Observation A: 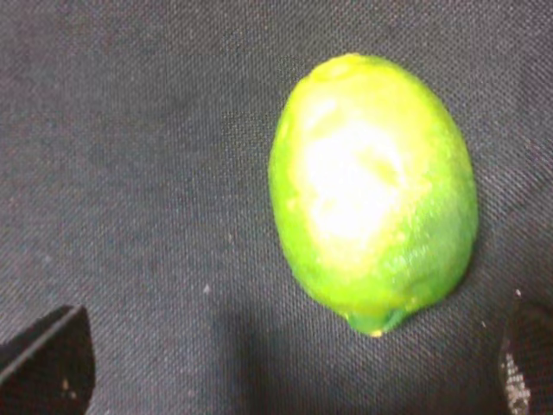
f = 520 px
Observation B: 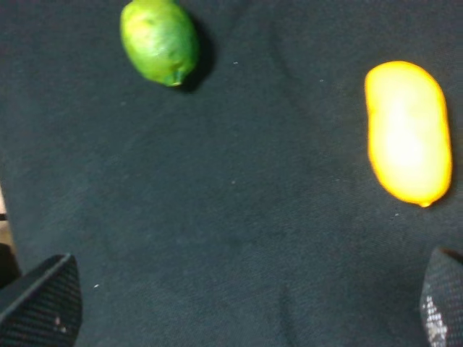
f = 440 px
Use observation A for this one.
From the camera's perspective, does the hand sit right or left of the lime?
Left

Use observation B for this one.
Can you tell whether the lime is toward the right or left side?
Left

